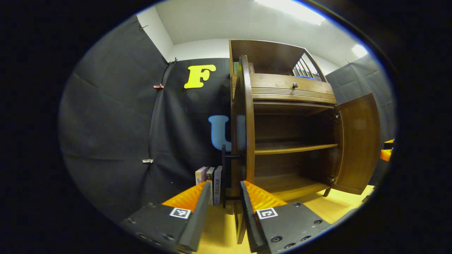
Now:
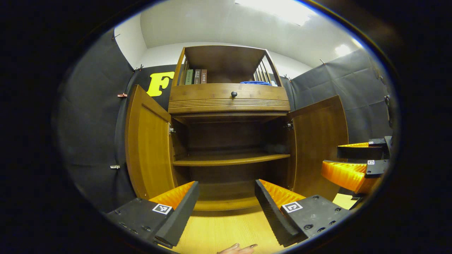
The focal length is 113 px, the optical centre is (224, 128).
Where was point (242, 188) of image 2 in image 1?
[287, 181]
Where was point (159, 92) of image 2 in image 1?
[201, 84]
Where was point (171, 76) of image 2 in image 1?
[212, 68]
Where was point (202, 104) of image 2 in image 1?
[269, 92]
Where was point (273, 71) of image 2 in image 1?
[316, 67]
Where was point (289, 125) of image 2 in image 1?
[336, 116]
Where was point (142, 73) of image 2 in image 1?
[178, 66]
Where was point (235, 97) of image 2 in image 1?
[294, 88]
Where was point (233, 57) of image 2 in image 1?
[275, 52]
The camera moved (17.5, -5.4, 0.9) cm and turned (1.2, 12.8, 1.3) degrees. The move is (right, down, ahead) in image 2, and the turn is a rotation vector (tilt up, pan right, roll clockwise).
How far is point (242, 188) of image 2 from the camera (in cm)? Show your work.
Same point in image 1: (287, 181)
Lens distortion: too large to triangulate
Depth ≈ 68.5 cm
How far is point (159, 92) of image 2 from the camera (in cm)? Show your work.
Same point in image 1: (201, 84)
Lens distortion: too large to triangulate
Depth ≈ 85.6 cm
